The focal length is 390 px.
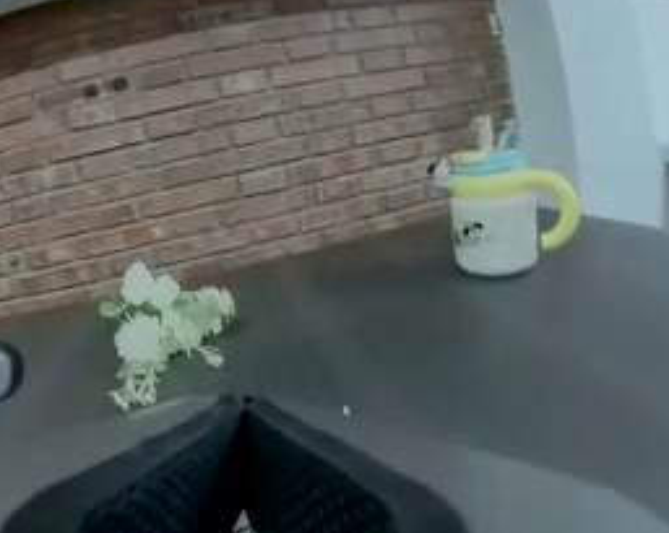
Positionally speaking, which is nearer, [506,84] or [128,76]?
[128,76]

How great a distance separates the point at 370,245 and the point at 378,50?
514 mm

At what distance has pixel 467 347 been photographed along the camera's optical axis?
40.5 cm

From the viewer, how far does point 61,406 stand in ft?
1.19

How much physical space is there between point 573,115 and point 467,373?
88.0 cm

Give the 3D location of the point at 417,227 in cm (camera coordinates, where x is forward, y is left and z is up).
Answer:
(84.1, -17.7, 8.0)

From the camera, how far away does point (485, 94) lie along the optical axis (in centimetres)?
103.9

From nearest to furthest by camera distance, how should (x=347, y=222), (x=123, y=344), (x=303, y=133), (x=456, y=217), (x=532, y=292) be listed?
(x=123, y=344)
(x=532, y=292)
(x=456, y=217)
(x=303, y=133)
(x=347, y=222)

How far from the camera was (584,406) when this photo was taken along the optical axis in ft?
0.96

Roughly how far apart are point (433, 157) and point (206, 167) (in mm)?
586

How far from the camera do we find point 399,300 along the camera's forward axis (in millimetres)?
531

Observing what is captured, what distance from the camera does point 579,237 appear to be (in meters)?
0.62

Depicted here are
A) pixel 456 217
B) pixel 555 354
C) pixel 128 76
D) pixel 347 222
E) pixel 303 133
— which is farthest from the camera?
pixel 347 222

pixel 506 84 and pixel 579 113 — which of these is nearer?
pixel 579 113

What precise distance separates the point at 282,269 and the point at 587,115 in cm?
88.0

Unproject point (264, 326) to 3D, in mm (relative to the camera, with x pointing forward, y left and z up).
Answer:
(515, 91, -80)

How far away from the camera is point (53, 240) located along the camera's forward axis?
756 millimetres

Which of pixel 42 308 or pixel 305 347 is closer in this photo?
pixel 305 347

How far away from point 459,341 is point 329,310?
0.18 m

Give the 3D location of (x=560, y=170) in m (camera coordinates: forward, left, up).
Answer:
(1.006, -0.614, 0.238)

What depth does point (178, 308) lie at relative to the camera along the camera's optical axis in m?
0.45

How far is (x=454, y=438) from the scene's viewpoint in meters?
0.29

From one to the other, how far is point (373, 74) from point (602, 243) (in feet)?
2.10
